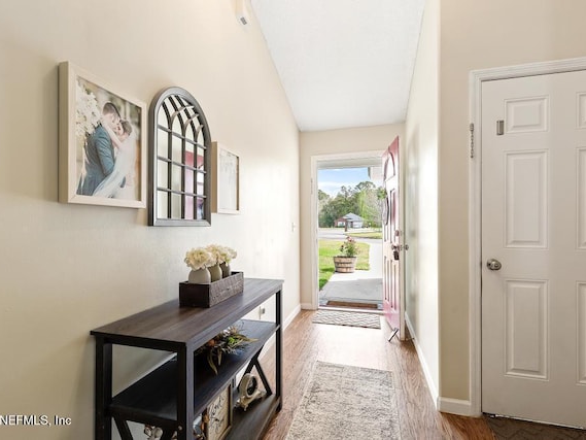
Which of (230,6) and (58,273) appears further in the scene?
(230,6)

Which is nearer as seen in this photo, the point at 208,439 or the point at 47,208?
the point at 47,208

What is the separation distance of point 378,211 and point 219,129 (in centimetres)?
445

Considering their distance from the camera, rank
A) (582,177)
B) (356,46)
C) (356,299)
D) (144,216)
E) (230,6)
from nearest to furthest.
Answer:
1. (144,216)
2. (582,177)
3. (230,6)
4. (356,46)
5. (356,299)

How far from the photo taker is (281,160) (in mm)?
3349

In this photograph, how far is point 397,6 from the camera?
2.46 metres

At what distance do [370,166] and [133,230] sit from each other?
4322mm

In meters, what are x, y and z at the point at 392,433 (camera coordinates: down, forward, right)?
(1.18, 1.74, 0.55)

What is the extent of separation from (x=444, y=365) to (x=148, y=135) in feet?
6.92

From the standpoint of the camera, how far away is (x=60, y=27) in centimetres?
98

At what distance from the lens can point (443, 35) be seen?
1935mm

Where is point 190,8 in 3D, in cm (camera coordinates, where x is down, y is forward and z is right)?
(-116, 169, -57)

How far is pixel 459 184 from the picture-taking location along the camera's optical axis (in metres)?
1.93

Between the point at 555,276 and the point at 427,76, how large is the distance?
5.08ft

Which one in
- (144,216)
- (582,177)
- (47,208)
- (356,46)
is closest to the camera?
(47,208)

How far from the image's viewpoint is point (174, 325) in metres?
1.16

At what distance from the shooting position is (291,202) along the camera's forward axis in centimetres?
377

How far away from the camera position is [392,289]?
333 centimetres

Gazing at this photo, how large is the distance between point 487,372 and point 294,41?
2.95m

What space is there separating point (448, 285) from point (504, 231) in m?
0.45

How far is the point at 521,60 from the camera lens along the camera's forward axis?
1.84 metres

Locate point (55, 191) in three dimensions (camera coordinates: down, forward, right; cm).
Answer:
(-9, 95, -74)

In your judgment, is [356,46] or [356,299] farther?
[356,299]
